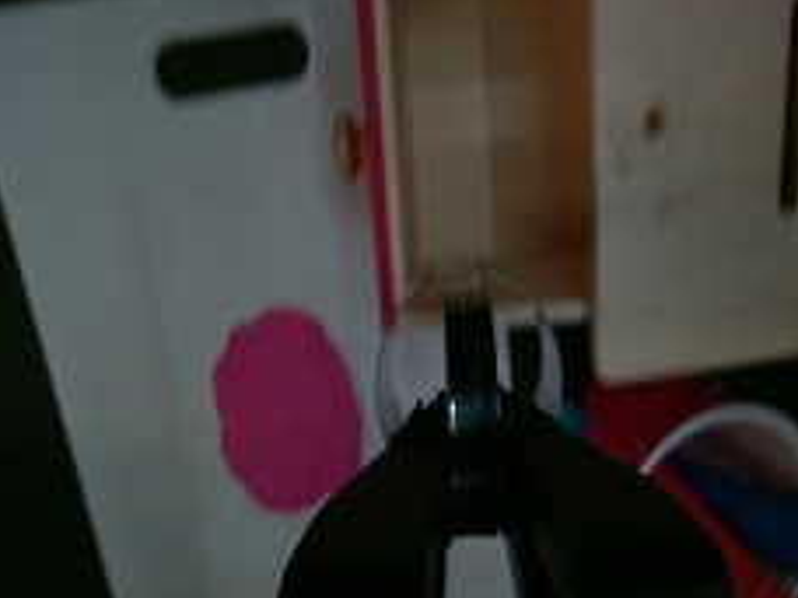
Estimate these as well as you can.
The pink dough at column 288, row 400 — how wide is it in reality?
Answer:
About 8.2 cm.
Need to know the nearer one: the drawer at column 673, row 124 or the pink dough at column 288, row 400.
Answer:
The drawer.
